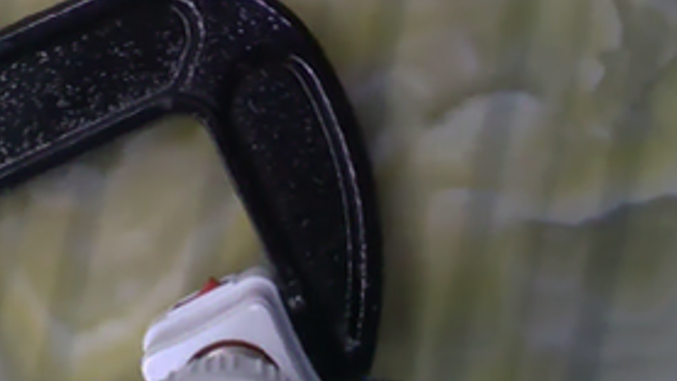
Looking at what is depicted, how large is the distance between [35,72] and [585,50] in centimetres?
16.7

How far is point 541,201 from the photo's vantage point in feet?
1.134

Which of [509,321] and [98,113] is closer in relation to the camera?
[98,113]

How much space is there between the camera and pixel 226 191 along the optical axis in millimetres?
340

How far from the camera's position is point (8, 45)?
1.048 ft

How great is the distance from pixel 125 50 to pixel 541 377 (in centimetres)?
16.1

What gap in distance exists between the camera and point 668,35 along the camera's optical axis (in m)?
0.345

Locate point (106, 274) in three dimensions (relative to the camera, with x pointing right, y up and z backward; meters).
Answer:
(-0.072, -0.026, -0.340)

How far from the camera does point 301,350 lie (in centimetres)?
32.0

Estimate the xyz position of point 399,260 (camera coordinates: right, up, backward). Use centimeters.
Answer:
(1.9, -2.1, -34.4)

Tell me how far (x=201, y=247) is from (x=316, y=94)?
61 millimetres

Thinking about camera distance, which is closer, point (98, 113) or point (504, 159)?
point (98, 113)

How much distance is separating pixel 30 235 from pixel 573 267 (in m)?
0.167

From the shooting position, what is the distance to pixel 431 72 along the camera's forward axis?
341 mm

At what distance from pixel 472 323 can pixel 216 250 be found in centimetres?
8.2

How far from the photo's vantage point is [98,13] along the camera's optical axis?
320 millimetres

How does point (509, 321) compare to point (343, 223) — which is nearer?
point (343, 223)

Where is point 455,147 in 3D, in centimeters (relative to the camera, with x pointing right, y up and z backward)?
(3.6, 1.3, -34.3)

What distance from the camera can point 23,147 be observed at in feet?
1.052

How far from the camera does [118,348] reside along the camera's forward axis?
34.2cm

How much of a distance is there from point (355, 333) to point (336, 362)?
0.034ft
